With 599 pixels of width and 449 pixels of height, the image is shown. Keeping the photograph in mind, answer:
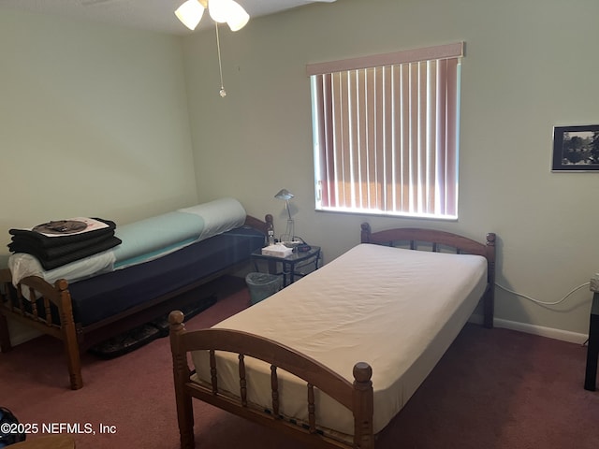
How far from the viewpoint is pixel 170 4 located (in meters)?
3.30

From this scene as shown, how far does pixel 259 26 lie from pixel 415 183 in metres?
1.85

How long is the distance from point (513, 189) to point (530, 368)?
114 centimetres

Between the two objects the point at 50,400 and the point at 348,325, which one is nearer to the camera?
the point at 348,325

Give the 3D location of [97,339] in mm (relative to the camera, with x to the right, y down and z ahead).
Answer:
(-1342, 763, 3156)

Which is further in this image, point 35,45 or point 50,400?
point 35,45

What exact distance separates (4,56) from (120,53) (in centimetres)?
93

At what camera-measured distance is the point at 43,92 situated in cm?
347

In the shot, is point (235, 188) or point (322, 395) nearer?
point (322, 395)

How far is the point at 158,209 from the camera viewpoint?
4.39m

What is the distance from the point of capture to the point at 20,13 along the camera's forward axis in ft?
10.8

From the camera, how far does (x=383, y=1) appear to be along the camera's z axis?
335cm

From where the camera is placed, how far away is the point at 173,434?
94.7 inches

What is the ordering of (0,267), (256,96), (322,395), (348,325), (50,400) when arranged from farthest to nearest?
(256,96) > (0,267) > (50,400) > (348,325) > (322,395)

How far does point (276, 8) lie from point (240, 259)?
80.2 inches

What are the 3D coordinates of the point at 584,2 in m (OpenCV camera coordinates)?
(1.63, -1.27, 2.72)

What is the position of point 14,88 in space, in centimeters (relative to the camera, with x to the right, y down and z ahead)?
(-199, -95, 331)

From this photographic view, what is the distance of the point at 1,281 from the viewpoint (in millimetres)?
3184

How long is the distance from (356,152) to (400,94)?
0.56m

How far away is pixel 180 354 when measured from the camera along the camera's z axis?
7.25 ft

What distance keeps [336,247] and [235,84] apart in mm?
1705

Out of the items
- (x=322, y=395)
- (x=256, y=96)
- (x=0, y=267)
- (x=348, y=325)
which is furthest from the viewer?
(x=256, y=96)

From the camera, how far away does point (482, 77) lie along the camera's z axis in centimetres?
311
